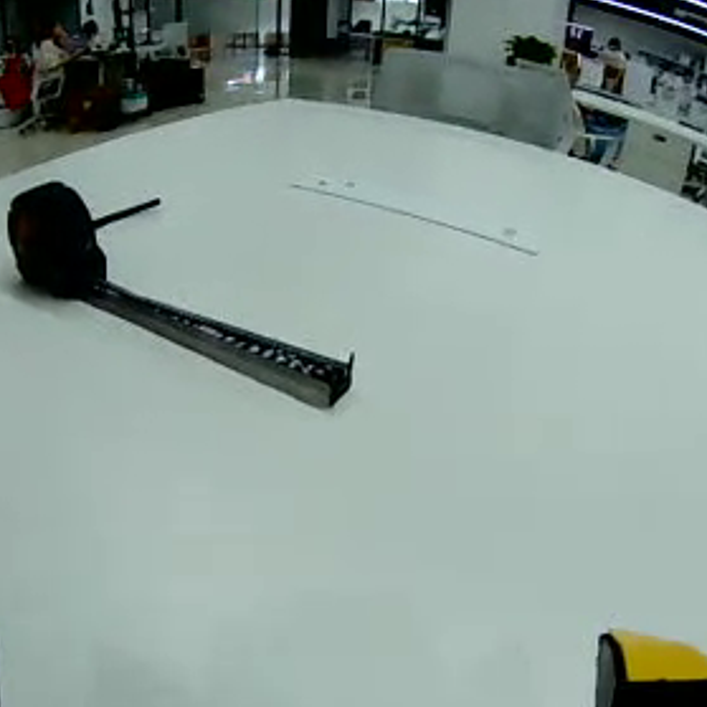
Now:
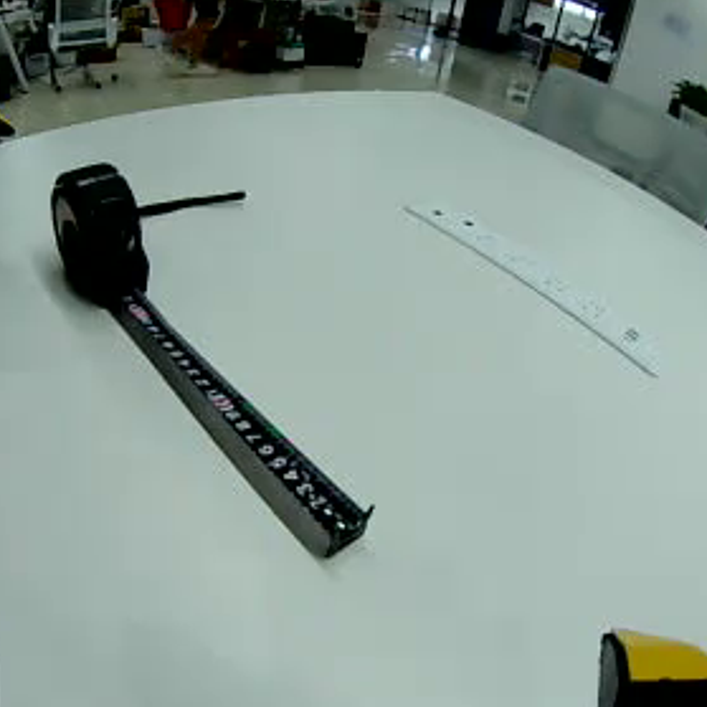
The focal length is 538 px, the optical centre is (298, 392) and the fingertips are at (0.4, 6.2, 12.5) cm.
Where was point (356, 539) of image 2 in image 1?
[347, 388]
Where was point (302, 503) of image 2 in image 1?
[296, 373]
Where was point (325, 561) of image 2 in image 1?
[327, 409]
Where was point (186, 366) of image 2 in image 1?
[165, 317]
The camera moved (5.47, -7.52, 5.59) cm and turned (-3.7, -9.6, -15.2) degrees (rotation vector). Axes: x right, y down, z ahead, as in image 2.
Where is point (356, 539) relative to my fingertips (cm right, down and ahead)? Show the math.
In image 1: (347, 388)
Lens distortion: small
Without the rotation = (347, 388) rotated by (3.7, 9.6, 15.2) degrees = (443, 378)
Shift in y = 378 − 539 = -161 px
Pixels from centre = 378 − 392 = -14 px
Depth = (focal length × move down − pixels from centre × move ahead) / shift = (538 × (-7.52) − (-14) × 5.59) / (-161) = (-4045.76 − (-78.26)) / (-161) = -3967.5 / (-161) = 24.6 cm
Right of the camera ≈ 2.8 cm
Down from the camera ≈ 7.0 cm
Offset = (right, down, depth) − fingertips = (2.8, 7.0, 24.6) − (0.4, 6.2, 12.5) = (2.4, 0.8, 12.1) cm
Between the fingers? no
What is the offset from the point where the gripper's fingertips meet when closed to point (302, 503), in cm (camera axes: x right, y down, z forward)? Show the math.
In image 1: (296, 373)
Lens distortion: small
Without the rotation = (296, 373) rotated by (3.7, 9.6, 15.2) degrees = (396, 350)
Shift in y = 350 − 503 = -153 px
Pixels from centre = 350 − 392 = -42 px
Depth = (focal length × move down − pixels from centre × move ahead) / shift = (538 × (-7.52) − (-42) × 5.59) / (-153) = (-4045.76 − (-234.78)) / (-153) = -3810.98 / (-153) = 24.9 cm
Right of the camera = (x − centre x) × depth / focal length = (302 − 298) × 24.9 / 538 = 0.2 cm
Down from the camera = (y − centre y) × depth / focal length = (503 − 392) × 24.9 / 538 = 5.1 cm
Offset = (right, down, depth) − fingertips = (0.2, 5.1, 24.9) − (0.4, 6.2, 12.5) = (-0.2, -1.1, 12.4) cm
Between the fingers? no
